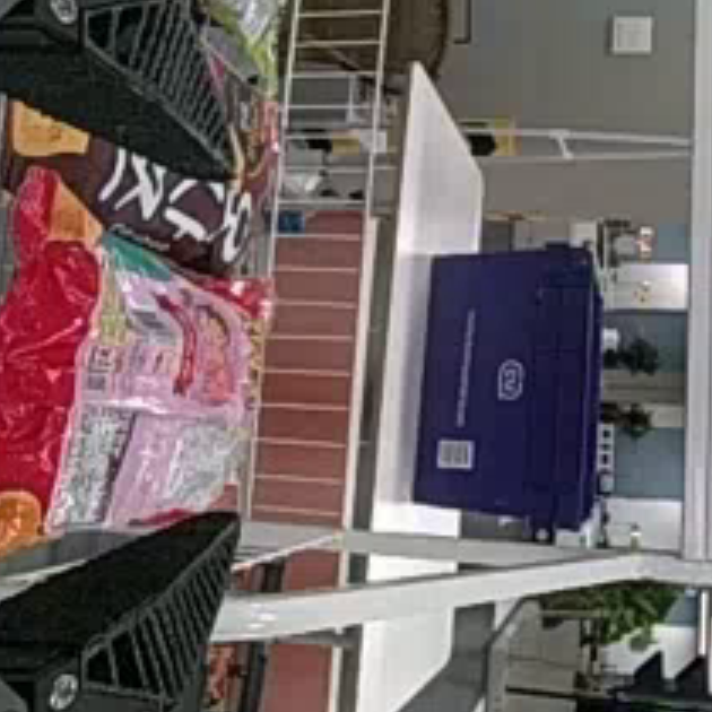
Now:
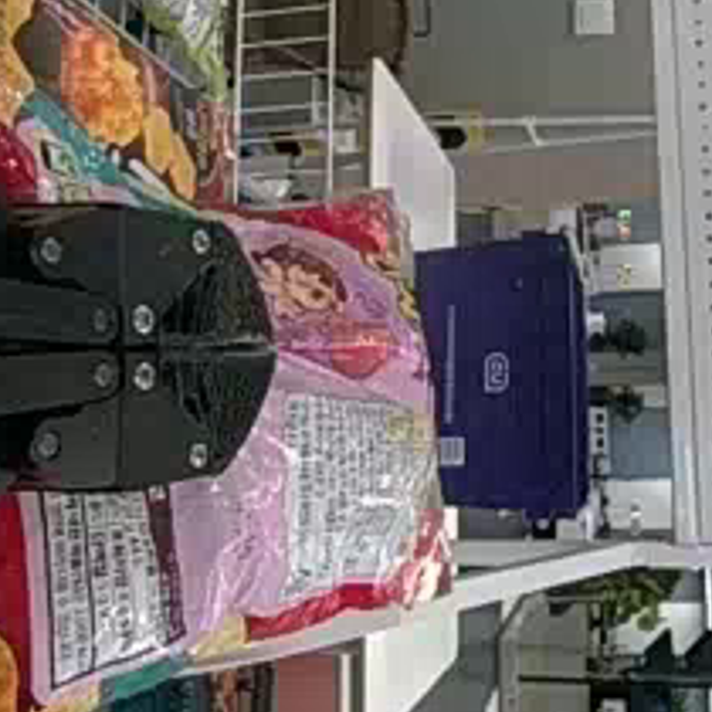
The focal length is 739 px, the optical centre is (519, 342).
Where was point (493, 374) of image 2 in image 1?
[507, 381]
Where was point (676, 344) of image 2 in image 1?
[696, 364]
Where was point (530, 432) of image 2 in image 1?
[540, 441]
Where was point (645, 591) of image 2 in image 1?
[639, 612]
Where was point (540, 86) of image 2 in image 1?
[573, 100]
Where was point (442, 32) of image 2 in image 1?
[481, 40]
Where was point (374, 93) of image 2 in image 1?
[411, 98]
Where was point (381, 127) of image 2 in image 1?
[415, 130]
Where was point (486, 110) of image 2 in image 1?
[518, 120]
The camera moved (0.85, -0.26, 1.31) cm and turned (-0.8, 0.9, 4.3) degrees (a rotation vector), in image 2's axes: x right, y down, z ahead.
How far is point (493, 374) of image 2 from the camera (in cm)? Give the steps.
Match in image 1: (507, 381)
Lens distortion: small
With the camera's turn undone = (507, 381) rotated by (0.8, -0.9, -4.3) degrees = (498, 372)
Shift in x = 498 - 493 = 5 px, too small to triangulate
Depth ≈ 138.8 cm
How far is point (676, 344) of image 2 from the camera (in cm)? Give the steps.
Match in image 1: (696, 364)
Lens distortion: small
With the camera's turn undone = (696, 364) rotated by (0.8, -0.9, -4.3) degrees = (685, 341)
Shift in x = 685 - 676 = 9 px, too small to triangulate
Depth ≈ 50.3 cm
